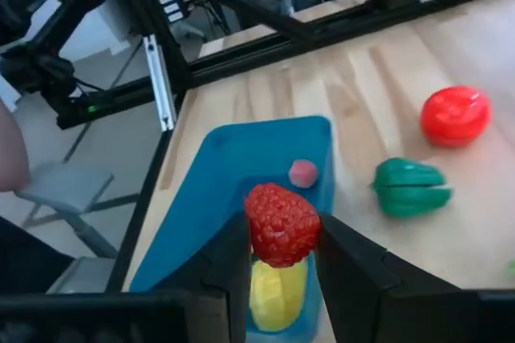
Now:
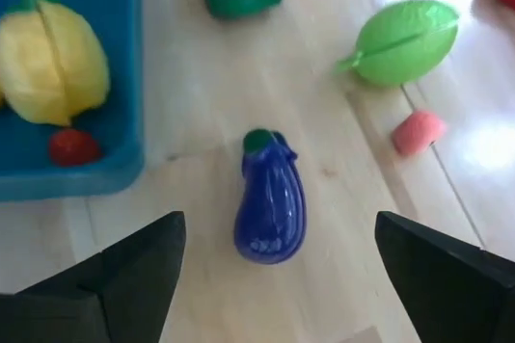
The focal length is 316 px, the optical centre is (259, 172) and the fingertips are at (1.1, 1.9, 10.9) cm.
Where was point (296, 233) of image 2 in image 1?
out of view
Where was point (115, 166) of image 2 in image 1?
[292, 333]
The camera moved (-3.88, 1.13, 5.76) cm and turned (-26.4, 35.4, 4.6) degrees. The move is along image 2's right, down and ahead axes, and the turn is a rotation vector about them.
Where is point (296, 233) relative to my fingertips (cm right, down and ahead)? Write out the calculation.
In image 1: out of view, so can't triangulate
Depth ≈ 15.2 cm
Right of the camera = (x − centre x) × depth / focal length = (296 − 259) × 15.2 / 316 = 1.8 cm
Down from the camera = (y − centre y) × depth / focal length = (233 − 172) × 15.2 / 316 = 2.9 cm
Offset = (right, down, depth) − fingertips = (1.8, 2.9, 15.2) − (1.1, 1.9, 10.9) = (0.7, 1.0, 4.3) cm
Is that point where the fingertips would close? no
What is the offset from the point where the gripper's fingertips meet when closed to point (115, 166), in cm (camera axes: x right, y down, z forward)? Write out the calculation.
In image 1: (292, 333)
Lens distortion: small, but there's too little parallax to triangulate reliably
Depth ≈ 13.8 cm
Right of the camera = (x − centre x) × depth / focal length = (115 − 259) × 13.8 / 316 = -6.3 cm
Down from the camera = (y − centre y) × depth / focal length = (166 − 172) × 13.8 / 316 = -0.3 cm
Offset = (right, down, depth) − fingertips = (-6.3, -0.3, 13.8) − (1.1, 1.9, 10.9) = (-7.4, -2.2, 2.9) cm
Is that point where the fingertips would close? no
